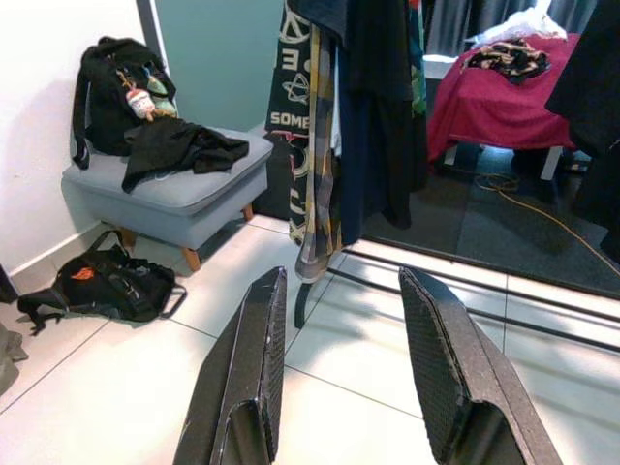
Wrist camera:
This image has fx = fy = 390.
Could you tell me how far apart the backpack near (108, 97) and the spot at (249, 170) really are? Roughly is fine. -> 47 centimeters
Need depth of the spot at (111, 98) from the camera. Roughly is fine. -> 119 centimeters
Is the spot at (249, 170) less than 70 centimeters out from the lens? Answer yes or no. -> No
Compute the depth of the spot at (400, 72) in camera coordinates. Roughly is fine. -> 61 centimeters
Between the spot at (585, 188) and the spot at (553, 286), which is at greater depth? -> The spot at (553, 286)
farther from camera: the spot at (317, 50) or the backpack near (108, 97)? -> The backpack near (108, 97)
